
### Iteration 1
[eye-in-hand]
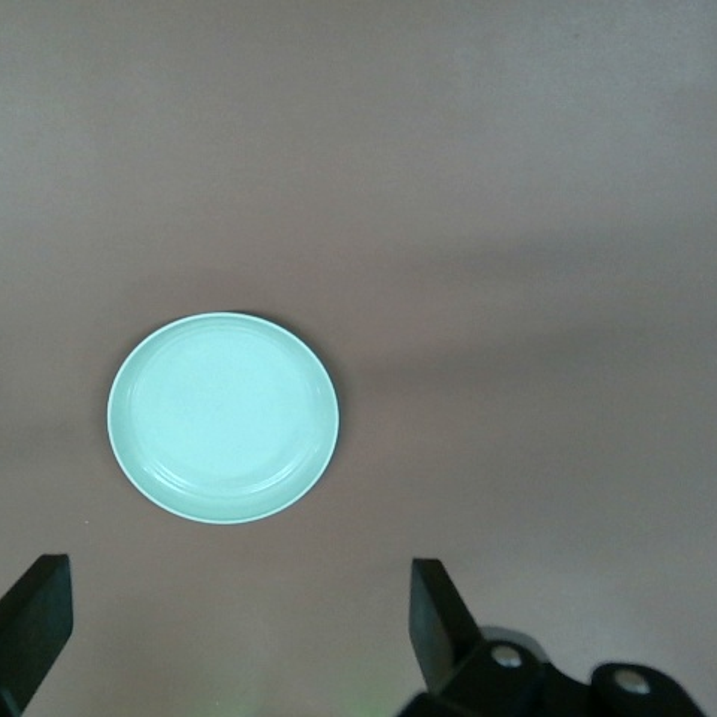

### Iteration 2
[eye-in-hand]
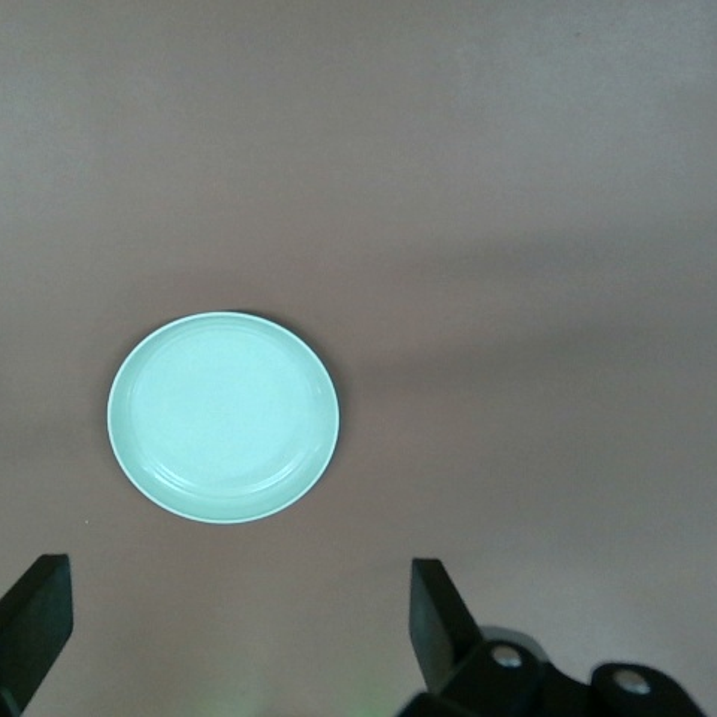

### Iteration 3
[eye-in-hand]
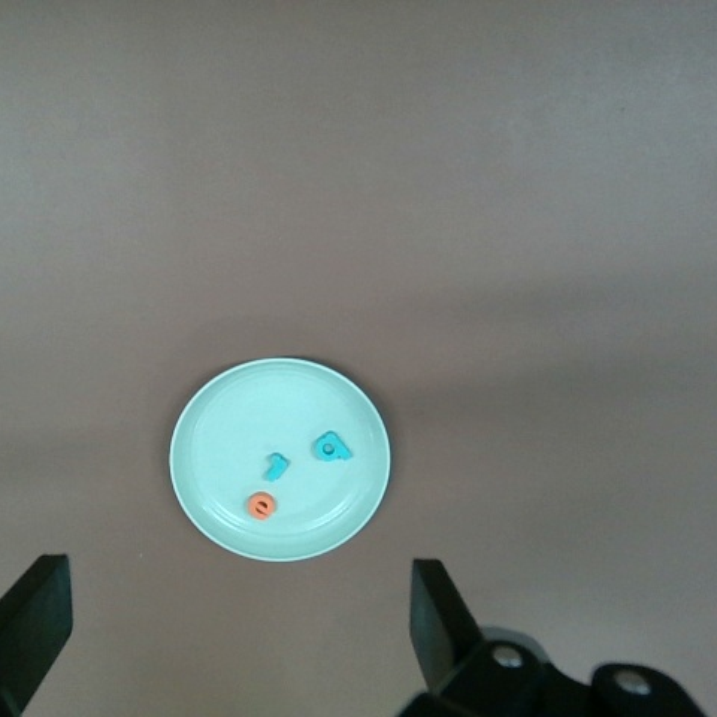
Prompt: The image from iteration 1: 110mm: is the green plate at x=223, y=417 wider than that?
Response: yep

